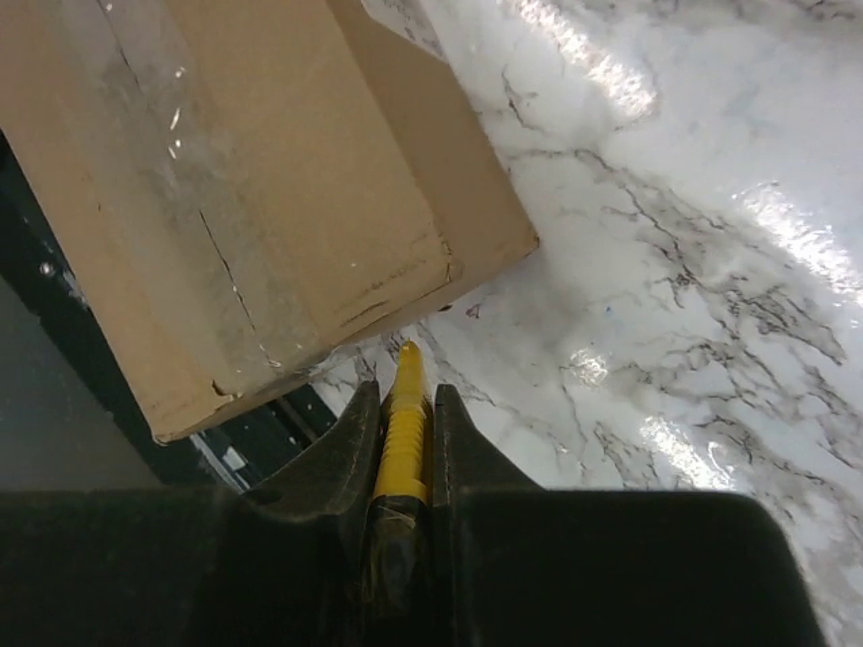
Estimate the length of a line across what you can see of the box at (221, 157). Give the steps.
Actual size ≈ 17.3 cm
Opposite edges: (59, 238), (427, 55)
Size in the image = √((427 - 59)² + (238 - 55)²) = 411 px
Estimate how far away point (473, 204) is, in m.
0.19
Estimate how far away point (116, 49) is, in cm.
19.1
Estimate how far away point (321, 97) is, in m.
0.16
